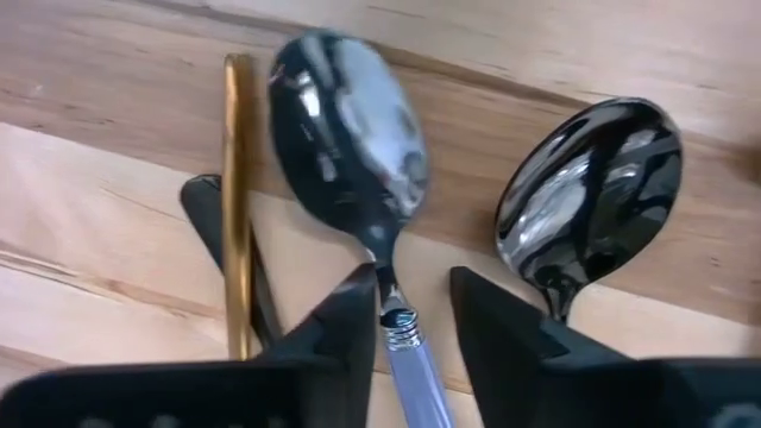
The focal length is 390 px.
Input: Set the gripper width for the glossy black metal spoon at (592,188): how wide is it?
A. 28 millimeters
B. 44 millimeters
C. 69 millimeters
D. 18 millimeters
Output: B.
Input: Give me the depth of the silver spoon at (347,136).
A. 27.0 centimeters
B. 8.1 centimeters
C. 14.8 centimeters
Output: B.
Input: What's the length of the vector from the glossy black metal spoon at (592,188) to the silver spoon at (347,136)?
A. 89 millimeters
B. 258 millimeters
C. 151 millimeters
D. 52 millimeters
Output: D.
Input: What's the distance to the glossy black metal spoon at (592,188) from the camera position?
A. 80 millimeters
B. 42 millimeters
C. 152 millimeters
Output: A.
